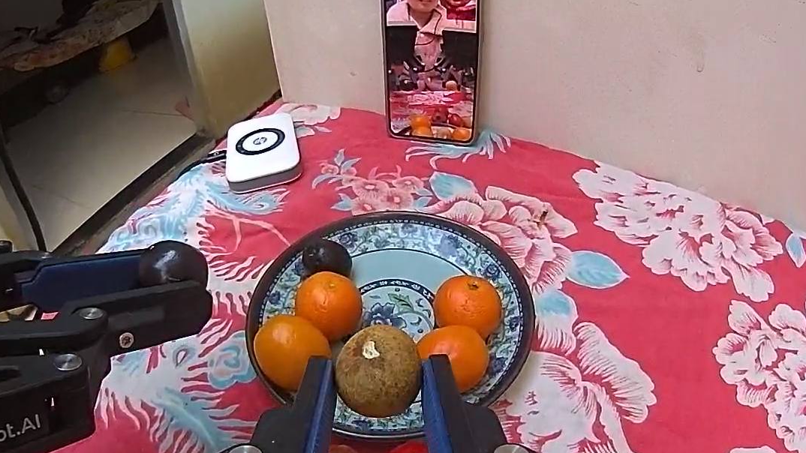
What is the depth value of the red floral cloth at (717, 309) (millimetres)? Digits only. 229
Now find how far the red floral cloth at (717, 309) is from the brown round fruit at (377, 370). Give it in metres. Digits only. 0.240
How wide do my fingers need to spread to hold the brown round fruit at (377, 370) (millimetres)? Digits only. 22
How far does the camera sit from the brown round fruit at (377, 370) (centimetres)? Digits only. 11.3
